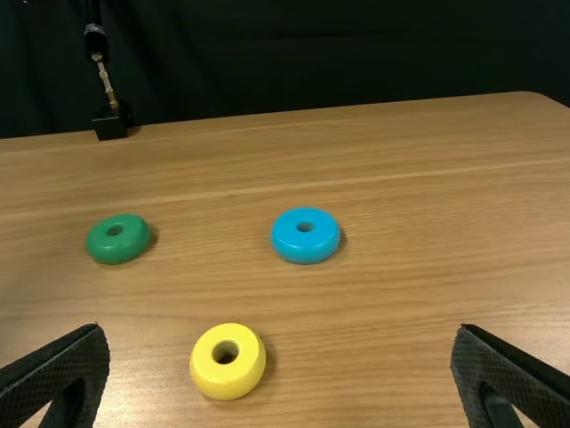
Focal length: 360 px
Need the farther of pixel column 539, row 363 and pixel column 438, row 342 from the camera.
Pixel column 438, row 342

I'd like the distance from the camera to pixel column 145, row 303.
292 millimetres

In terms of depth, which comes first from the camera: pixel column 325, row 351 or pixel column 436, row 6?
Pixel column 325, row 351

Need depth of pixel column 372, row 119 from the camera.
556 millimetres

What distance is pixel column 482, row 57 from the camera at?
659 millimetres

